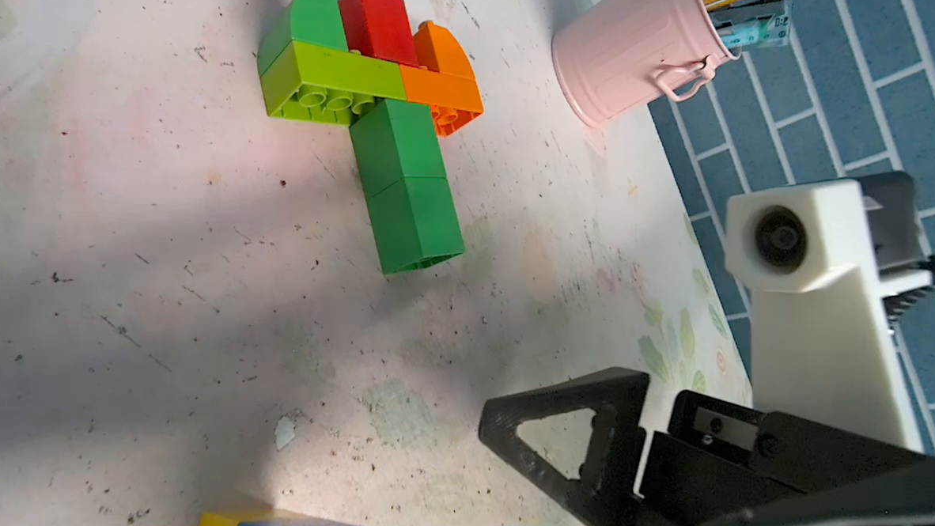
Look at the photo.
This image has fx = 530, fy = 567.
Give me the width of the green brick near 395,141, please.
=> 44 millimetres
